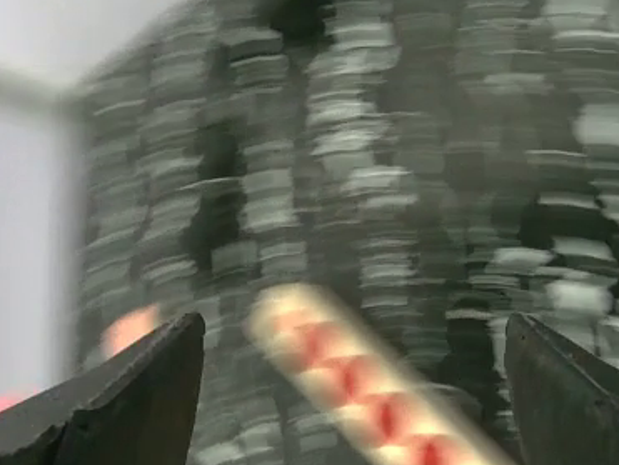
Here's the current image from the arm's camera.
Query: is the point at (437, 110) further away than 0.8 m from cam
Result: No
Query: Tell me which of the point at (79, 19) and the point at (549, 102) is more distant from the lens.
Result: The point at (79, 19)
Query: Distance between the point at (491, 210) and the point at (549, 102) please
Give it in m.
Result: 0.083 m
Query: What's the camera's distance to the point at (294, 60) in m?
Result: 0.634 m
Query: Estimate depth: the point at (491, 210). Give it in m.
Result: 0.450 m
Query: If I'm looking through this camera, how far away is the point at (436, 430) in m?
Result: 0.416 m
